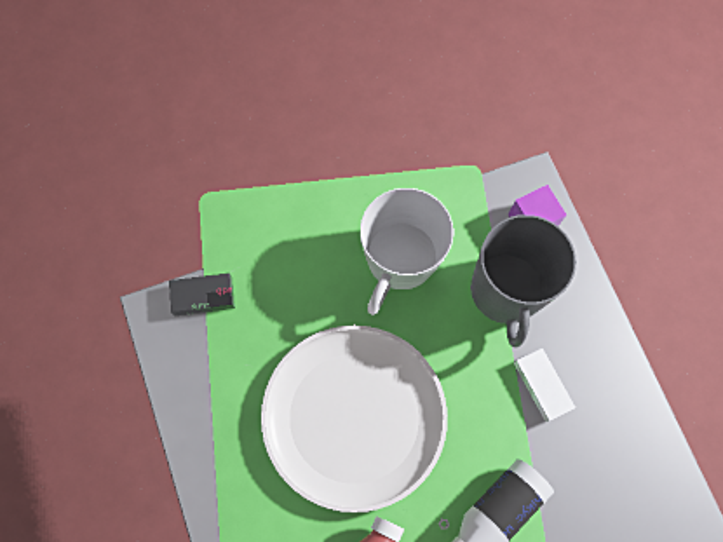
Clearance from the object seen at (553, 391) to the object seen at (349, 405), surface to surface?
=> 86 mm
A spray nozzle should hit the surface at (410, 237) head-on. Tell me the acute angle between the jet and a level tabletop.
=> 89 degrees
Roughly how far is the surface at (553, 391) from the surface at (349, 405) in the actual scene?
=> 215 mm
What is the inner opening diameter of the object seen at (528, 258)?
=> 88 mm
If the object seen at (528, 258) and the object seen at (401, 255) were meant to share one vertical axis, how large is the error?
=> 122 mm
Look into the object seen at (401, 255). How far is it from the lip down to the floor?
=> 75 mm
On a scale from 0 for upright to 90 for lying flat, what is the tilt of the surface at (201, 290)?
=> 90 degrees
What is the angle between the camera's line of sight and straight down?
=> 18 degrees
